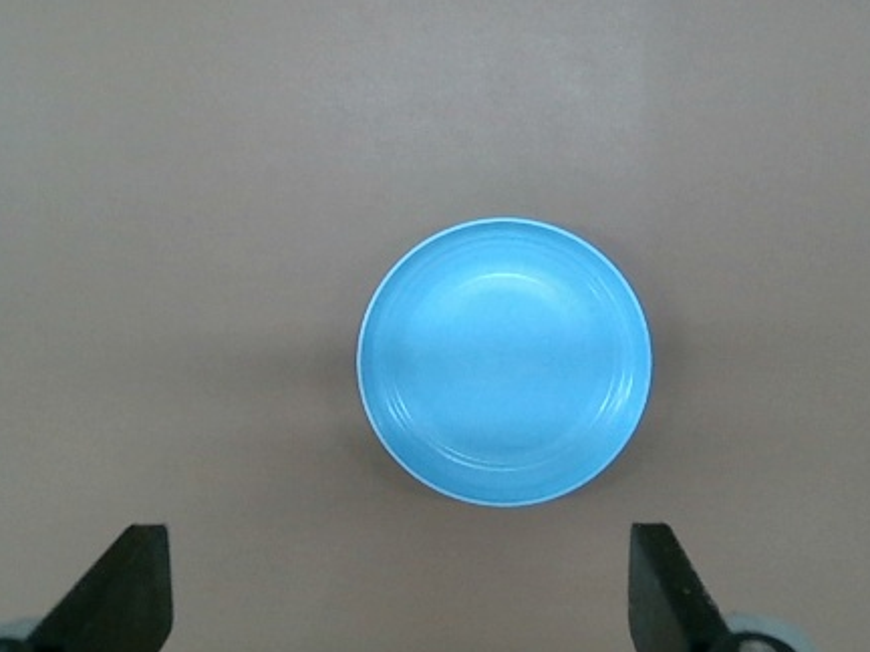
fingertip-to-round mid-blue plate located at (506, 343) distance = 37.8 centimetres
